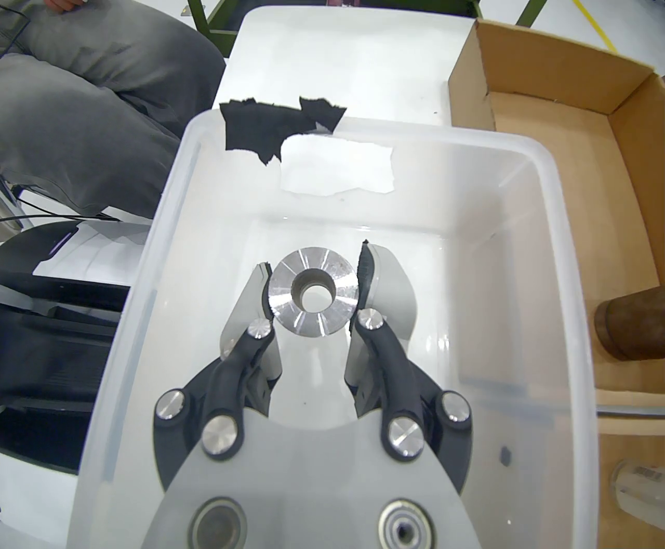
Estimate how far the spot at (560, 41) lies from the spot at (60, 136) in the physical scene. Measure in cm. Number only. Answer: 59.7
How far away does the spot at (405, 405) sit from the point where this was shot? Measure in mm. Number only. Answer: 64
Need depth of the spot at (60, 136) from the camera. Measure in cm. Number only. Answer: 30.3
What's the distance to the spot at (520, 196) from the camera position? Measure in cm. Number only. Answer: 13.6
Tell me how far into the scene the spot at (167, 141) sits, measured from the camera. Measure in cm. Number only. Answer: 37.3
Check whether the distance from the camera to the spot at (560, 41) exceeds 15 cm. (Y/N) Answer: Y.
